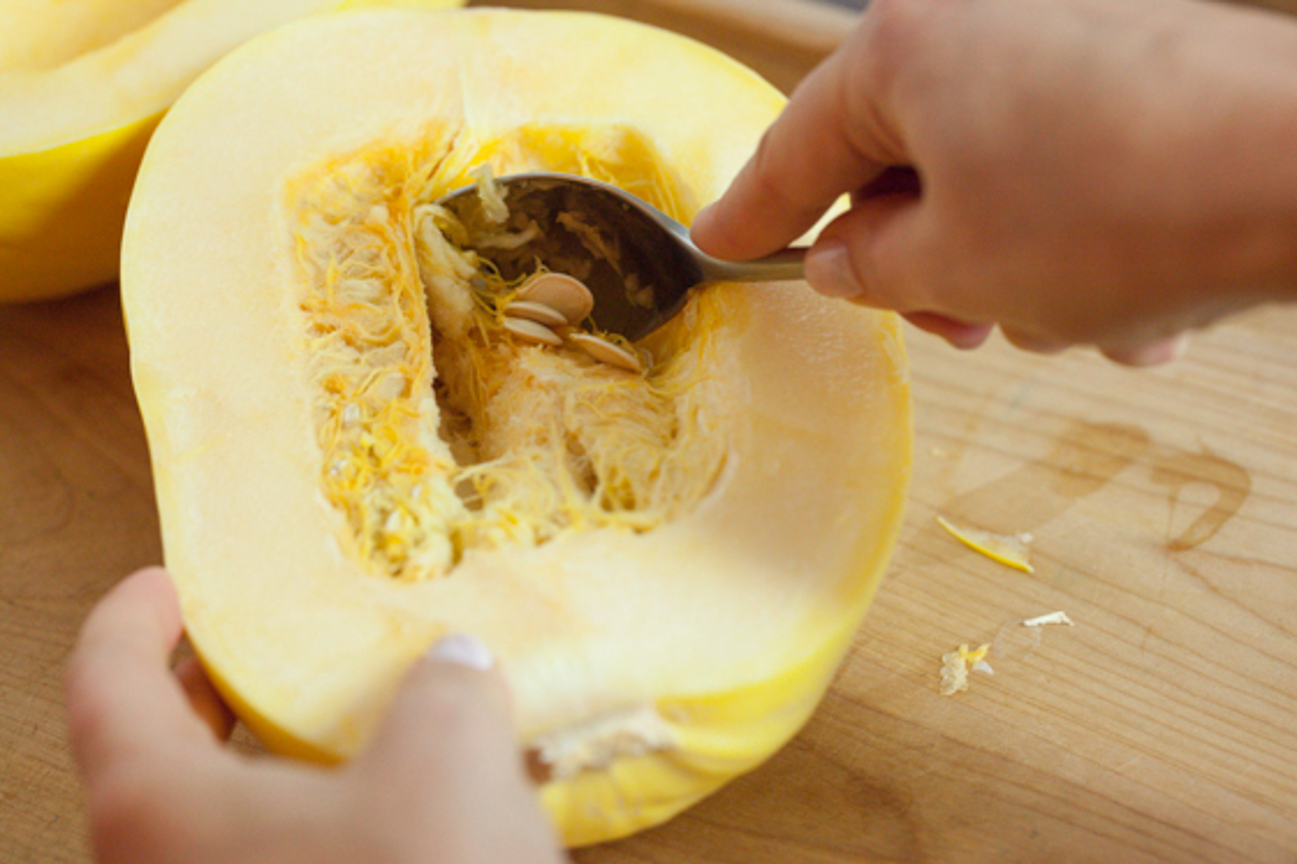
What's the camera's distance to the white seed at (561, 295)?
29.8 cm.

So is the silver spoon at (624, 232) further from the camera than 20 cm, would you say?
Yes.

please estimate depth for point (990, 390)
34.7 cm.

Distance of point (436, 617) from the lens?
24.0 cm.

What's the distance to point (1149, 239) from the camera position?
20.0 cm.

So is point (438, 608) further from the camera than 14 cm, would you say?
Yes.

